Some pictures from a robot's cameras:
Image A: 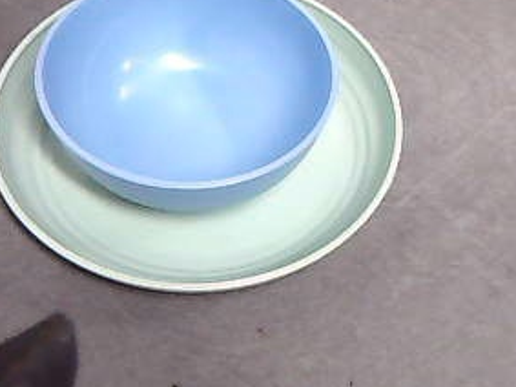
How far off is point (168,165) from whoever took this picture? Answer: Point (168,165) appears at a camera distance of 16.9 in.
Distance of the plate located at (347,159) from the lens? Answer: The plate located at (347,159) lies at roughly 16.9 in from the camera.
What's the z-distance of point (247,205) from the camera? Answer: In this image, the depth of point (247,205) is roughly 16.3 in.
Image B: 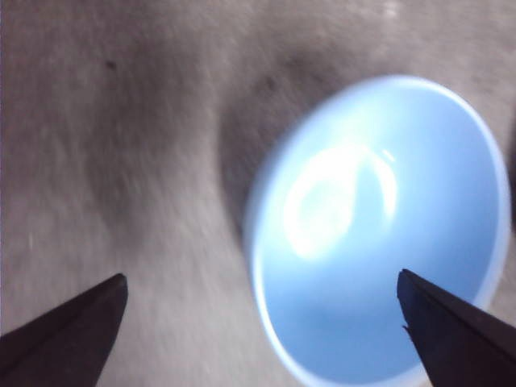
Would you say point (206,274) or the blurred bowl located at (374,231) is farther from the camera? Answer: Looking at point (206,274) and the blurred bowl located at (374,231), the one further back is the blurred bowl located at (374,231).
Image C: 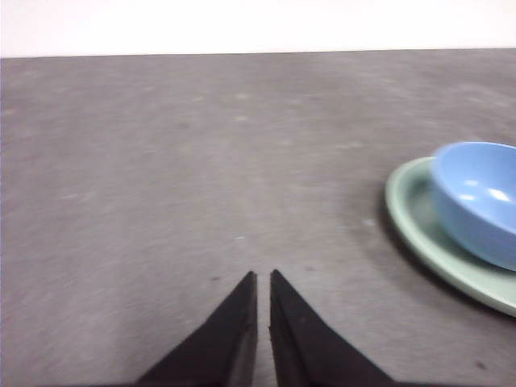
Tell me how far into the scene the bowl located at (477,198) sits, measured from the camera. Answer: The z-distance from the camera to the bowl located at (477,198) is 13.7 in.
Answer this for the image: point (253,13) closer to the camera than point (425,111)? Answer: No
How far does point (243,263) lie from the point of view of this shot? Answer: Point (243,263) lies at roughly 11.2 in from the camera.
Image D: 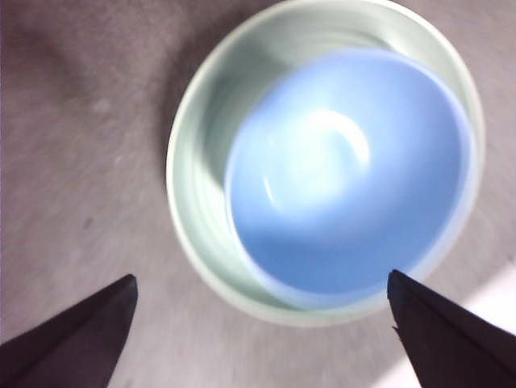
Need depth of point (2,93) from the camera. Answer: The estimated depth of point (2,93) from the camera is 7.5 in.
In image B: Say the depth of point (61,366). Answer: From the lens, point (61,366) is about 3.5 in away.
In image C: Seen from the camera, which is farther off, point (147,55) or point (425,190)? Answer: Depth comparison of point (147,55) and point (425,190): the farther is point (147,55).
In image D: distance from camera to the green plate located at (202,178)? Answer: The image puts the green plate located at (202,178) at a depth of 8.5 in.
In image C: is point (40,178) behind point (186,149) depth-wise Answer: No
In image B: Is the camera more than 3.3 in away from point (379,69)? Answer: Yes
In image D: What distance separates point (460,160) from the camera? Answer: The estimated depth of point (460,160) from the camera is 7.7 in.
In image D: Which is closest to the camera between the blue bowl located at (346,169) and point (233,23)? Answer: Depth-wise, of the blue bowl located at (346,169) and point (233,23), the nearer is point (233,23).
